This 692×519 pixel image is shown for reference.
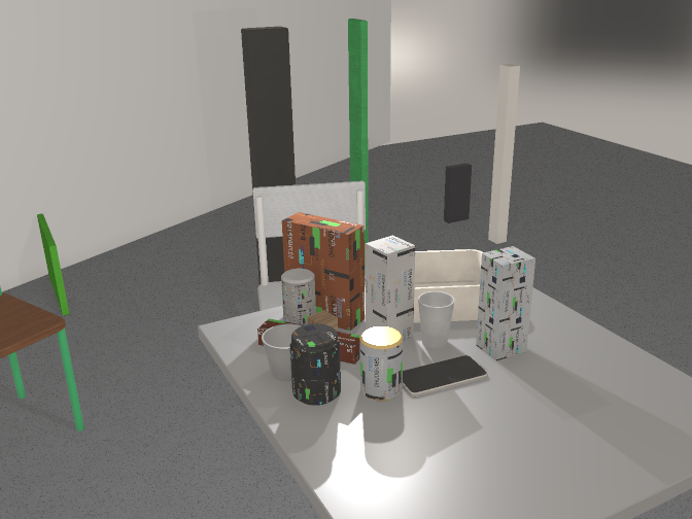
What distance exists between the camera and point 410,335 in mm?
1426

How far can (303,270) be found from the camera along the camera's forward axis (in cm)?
144.2

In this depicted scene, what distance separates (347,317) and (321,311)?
0.175ft

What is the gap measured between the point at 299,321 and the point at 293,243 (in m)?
0.159

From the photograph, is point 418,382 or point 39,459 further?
point 39,459

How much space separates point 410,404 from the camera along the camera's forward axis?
4.008ft

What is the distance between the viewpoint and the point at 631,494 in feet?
3.306

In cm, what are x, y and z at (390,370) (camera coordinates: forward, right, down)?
(120.5, 7.5, 18.7)

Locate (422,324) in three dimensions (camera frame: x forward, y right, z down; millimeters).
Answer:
(1378, 148, 126)

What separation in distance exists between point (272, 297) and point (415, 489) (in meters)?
1.728

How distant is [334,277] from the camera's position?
1431mm

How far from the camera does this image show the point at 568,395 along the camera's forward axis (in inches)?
48.56

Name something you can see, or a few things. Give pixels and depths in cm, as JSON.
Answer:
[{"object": "can", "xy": [381, 362], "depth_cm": 119.6}, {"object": "cup", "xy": [436, 318], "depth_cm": 135.3}, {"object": "box", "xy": [505, 302], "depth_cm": 129.7}, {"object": "phone", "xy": [442, 375], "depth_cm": 128.7}]

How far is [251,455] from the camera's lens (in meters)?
2.575

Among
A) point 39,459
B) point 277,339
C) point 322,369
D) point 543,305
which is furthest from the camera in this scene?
point 39,459

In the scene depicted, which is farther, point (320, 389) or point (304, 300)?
point (304, 300)

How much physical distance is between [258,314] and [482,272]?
0.493 meters

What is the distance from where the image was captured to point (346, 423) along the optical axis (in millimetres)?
1176
